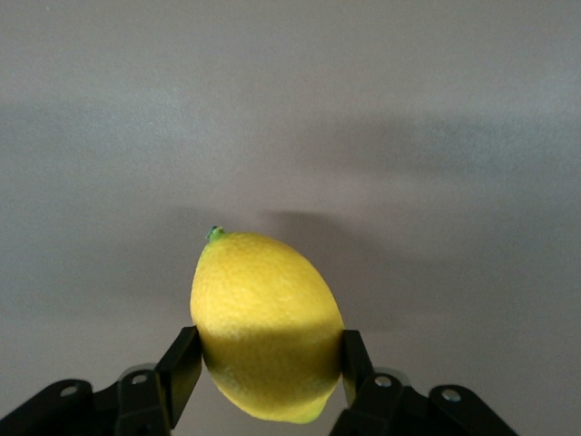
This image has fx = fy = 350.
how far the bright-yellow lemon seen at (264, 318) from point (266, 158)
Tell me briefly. Somewhere around 10.7 centimetres.
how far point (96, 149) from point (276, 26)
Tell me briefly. Somewhere around 12.6 centimetres.
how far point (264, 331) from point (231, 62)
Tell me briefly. Somewhere around 14.6 centimetres.
